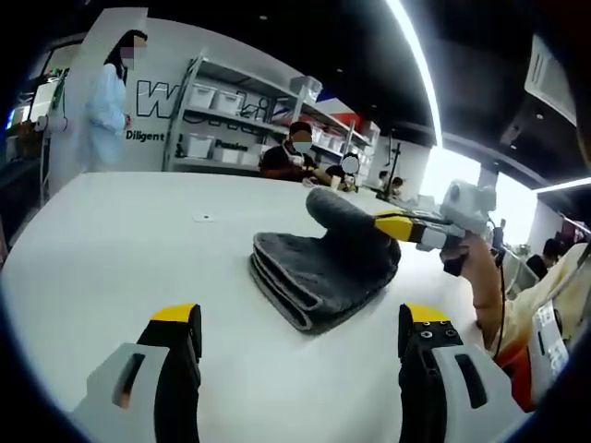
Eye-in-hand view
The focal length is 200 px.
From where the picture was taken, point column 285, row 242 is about 296 mm away.
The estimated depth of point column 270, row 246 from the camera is 272 mm.
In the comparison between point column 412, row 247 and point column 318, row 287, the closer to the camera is point column 318, row 287.
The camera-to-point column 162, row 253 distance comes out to 236 mm.
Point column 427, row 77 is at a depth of 1607 mm.
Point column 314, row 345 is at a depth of 170 mm.
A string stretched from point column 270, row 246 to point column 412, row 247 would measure 529 mm.
